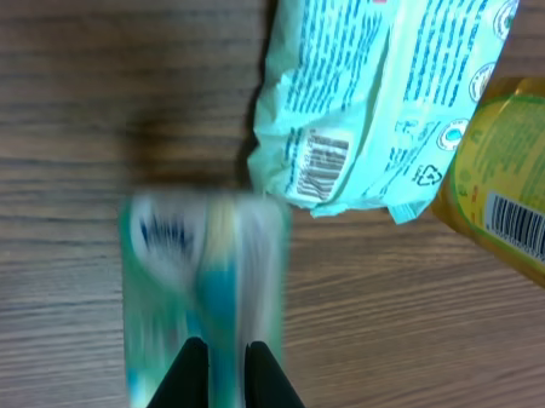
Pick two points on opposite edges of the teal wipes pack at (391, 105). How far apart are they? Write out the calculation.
Physical size ≈ 7.3 cm
Edges: (259, 96), (472, 112)
Size in the image = √((472 - 259)² + (112 - 96)²) = 214 px
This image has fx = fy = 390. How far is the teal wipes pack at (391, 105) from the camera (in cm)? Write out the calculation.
Distance from the camera = focal length · physical size / size in the image = 390 · 7.3 / 214 = 13.3 cm
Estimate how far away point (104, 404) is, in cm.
19.0
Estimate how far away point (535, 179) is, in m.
0.12
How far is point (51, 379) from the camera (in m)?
0.18
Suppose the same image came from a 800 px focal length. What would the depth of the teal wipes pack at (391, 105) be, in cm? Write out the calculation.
Distance from the camera = focal length · physical size / size in the image = 800 · 7.3 / 214 = 27.3 cm
